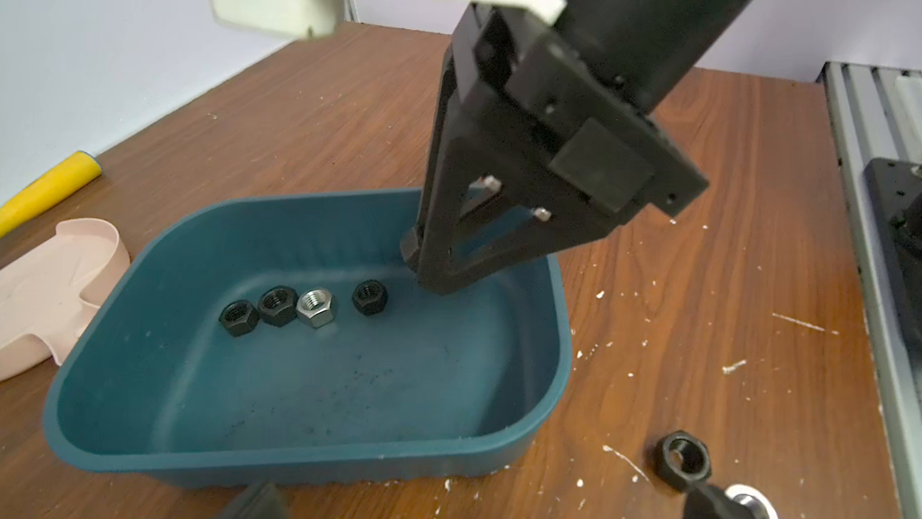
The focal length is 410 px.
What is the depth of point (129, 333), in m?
0.233
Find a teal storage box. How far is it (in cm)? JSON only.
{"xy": [422, 390], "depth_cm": 25.1}
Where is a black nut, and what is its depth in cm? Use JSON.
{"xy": [684, 459], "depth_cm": 21.9}
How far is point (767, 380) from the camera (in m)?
0.247
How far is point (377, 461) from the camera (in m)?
0.165
